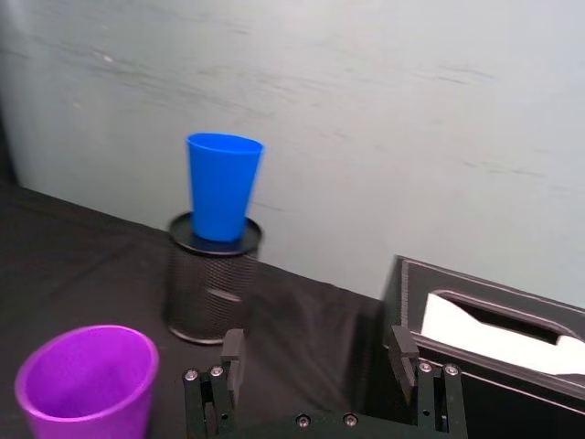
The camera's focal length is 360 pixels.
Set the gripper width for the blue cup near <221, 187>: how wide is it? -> 5.0 cm
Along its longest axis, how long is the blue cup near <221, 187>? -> 9.7 cm
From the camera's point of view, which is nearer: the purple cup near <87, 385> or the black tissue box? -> the purple cup
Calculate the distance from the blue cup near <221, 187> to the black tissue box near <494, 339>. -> 23.1 cm
